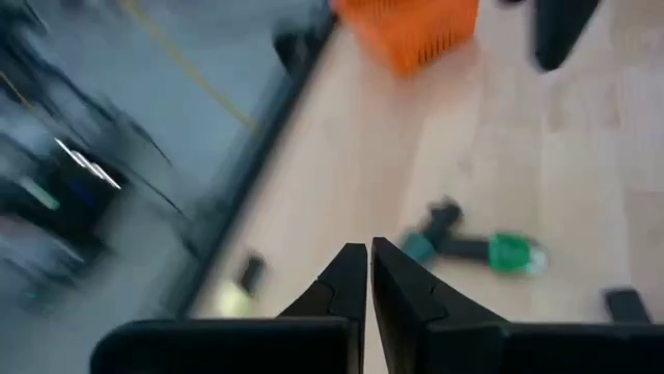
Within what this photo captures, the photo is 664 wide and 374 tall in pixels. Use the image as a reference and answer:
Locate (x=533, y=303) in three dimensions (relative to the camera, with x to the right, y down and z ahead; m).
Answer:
(0.117, 0.066, 0.195)

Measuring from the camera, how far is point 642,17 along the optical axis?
0.890ft

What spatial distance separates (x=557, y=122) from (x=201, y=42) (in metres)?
2.784

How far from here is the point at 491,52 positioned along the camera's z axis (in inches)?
12.61

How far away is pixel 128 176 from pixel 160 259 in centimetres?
72.7

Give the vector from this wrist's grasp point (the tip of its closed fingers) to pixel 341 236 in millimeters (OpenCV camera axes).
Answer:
(-4, 19, 167)

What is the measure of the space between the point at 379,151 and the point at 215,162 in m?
1.646

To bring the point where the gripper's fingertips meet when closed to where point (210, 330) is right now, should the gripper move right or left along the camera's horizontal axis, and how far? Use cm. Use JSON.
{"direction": "left", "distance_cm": 2.3}

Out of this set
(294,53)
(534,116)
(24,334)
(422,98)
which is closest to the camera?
(534,116)

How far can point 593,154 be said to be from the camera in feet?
0.747

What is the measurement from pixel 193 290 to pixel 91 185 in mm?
2097

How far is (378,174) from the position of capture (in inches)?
11.67

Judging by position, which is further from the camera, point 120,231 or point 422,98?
point 120,231

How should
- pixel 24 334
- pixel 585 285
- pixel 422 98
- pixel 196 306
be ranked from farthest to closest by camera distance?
pixel 24 334 > pixel 422 98 > pixel 196 306 > pixel 585 285

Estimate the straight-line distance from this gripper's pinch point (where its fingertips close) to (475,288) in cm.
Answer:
13.7

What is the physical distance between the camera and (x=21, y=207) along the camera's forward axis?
1.835 metres

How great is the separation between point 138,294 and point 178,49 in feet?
6.783

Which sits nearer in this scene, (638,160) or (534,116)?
(638,160)

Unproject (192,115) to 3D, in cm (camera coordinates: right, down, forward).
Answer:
(-91.0, -47.5, 214.0)

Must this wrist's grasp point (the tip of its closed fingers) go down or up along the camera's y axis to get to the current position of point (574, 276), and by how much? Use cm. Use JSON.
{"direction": "down", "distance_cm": 3.1}

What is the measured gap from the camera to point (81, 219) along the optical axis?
186.3 cm

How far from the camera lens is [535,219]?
220 mm

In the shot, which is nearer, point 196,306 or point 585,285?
point 585,285

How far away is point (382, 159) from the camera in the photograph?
0.995 feet

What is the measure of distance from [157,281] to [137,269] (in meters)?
0.153

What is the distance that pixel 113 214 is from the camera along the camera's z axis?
6.158ft

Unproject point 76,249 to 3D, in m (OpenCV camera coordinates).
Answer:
(-1.399, 0.322, 1.799)
